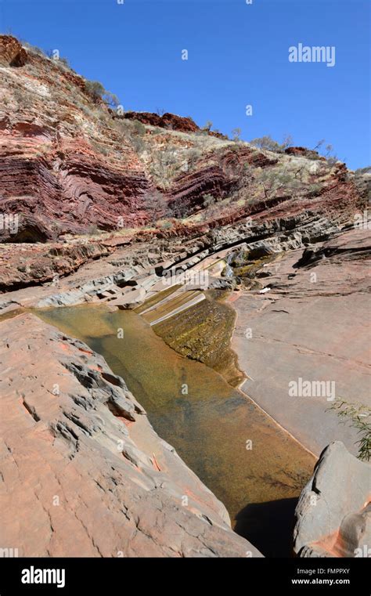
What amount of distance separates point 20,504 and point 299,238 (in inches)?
812

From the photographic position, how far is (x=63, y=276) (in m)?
20.3

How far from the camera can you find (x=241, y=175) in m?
33.2

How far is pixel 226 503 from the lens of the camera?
446cm

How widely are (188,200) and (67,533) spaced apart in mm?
32902

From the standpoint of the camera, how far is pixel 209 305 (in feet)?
41.7

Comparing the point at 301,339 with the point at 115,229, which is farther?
the point at 115,229

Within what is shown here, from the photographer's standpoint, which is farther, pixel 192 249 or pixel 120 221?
pixel 120 221

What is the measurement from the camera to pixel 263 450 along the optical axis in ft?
17.8

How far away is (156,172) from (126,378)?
32583 mm

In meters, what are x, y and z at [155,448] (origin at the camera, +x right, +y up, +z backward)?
(-0.52, -2.60, -5.05)

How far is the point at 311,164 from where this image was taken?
31.7m

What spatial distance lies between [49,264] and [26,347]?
1447cm

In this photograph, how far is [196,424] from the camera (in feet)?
20.8

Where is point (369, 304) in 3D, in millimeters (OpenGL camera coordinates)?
(5553, -189, -8805)

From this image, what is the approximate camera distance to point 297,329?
363 inches

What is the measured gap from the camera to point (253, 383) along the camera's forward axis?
7.48m

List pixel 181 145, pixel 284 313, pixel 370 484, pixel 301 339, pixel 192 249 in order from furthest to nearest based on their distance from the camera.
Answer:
pixel 181 145 > pixel 192 249 > pixel 284 313 > pixel 301 339 > pixel 370 484

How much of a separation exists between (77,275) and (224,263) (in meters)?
10.3

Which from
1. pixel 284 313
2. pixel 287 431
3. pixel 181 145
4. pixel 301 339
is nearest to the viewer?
pixel 287 431

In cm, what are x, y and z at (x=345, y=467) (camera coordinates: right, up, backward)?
(199, -211, -363)

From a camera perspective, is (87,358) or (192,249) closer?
(87,358)

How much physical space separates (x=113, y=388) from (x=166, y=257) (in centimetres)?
1709
